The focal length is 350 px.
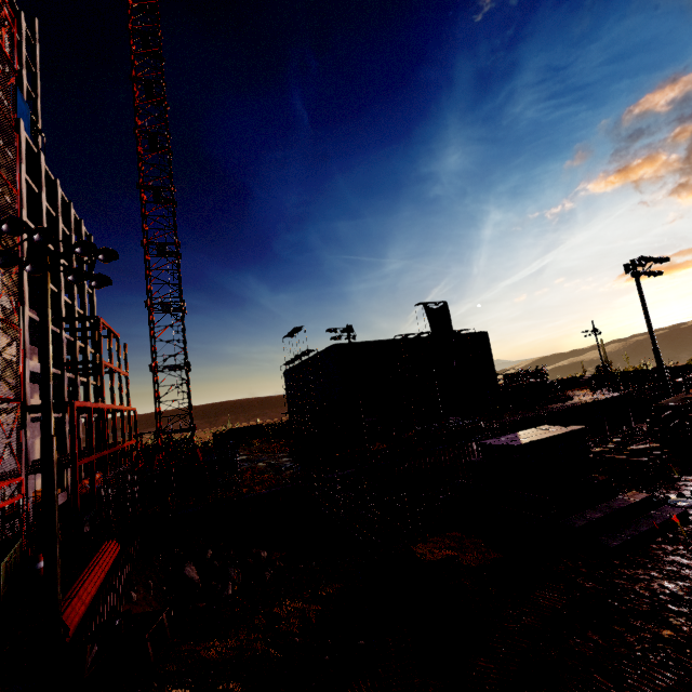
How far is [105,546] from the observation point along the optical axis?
49.6 ft

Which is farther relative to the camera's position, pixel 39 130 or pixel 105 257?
pixel 39 130

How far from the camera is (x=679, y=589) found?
27.2 feet

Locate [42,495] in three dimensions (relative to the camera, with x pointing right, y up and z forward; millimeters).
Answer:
(-7930, -3916, 9047)

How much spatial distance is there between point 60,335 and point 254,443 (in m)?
28.3

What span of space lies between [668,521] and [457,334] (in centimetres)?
3830

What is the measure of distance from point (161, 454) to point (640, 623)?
95.0ft

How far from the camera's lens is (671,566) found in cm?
923

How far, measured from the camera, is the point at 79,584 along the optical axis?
1178 cm

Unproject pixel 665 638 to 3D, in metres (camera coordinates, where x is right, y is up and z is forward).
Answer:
(6.43, -5.89, 6.96)

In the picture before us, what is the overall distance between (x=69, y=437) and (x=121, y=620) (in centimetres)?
1947

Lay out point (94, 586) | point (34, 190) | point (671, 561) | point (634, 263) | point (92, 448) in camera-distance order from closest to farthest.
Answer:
1. point (671, 561)
2. point (94, 586)
3. point (634, 263)
4. point (92, 448)
5. point (34, 190)

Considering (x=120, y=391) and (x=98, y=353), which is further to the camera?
(x=120, y=391)

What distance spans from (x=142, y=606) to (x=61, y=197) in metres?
42.3

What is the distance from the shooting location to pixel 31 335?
33.0 m

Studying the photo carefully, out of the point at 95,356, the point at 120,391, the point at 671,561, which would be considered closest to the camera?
the point at 671,561

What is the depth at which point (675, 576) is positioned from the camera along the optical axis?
8.77 m

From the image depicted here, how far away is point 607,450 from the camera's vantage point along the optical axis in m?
16.3

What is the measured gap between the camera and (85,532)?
64.7 feet

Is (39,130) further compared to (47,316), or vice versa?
(39,130)

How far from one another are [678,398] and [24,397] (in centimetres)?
4035

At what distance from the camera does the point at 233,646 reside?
8633 millimetres

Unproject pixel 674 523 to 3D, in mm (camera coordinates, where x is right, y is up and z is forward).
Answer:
(10492, -5687, 11062)
